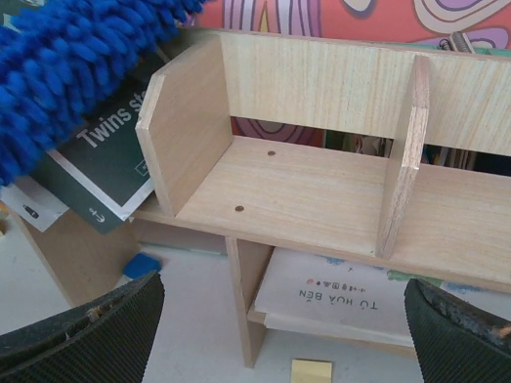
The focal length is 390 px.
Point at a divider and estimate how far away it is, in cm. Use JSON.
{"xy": [404, 156], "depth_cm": 24.7}
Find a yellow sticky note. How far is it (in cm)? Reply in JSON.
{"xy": [312, 376], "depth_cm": 49.0}
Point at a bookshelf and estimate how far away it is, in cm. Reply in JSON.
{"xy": [509, 234], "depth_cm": 32.6}
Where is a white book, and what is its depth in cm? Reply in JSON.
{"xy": [312, 293], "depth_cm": 42.1}
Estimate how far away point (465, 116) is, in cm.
34.6
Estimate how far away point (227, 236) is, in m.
0.338
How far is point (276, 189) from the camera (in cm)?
36.9
